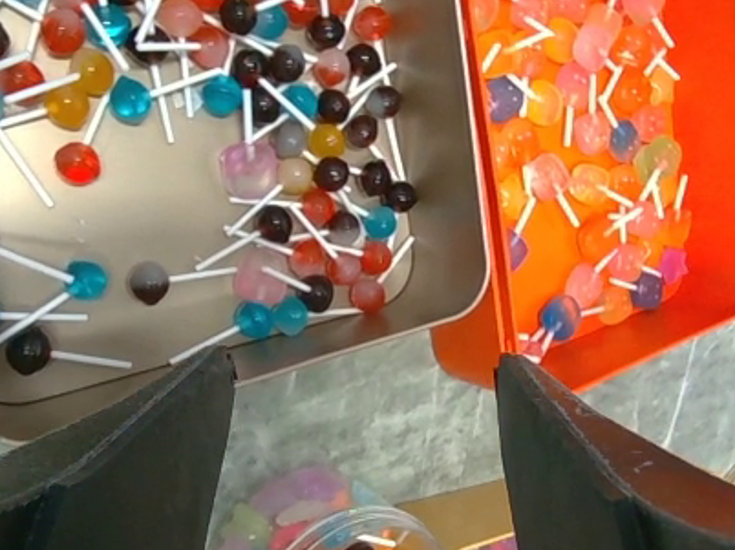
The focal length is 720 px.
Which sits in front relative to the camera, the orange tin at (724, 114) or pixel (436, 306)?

pixel (436, 306)

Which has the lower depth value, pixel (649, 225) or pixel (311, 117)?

pixel (311, 117)

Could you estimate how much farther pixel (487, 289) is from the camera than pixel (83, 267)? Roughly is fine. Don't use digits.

four centimetres

